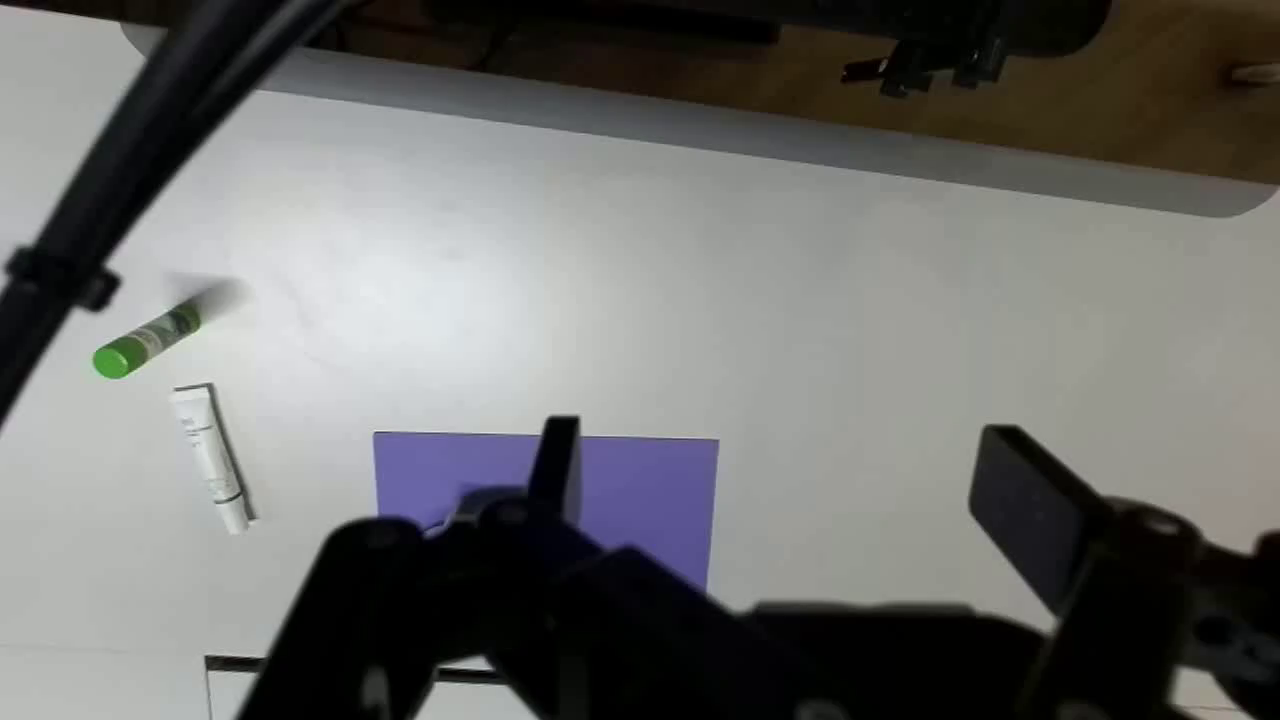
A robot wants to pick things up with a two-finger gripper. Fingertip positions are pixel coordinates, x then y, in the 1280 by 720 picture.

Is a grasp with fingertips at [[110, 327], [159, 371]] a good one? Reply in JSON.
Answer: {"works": true}

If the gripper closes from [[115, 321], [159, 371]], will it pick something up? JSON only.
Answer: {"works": true}

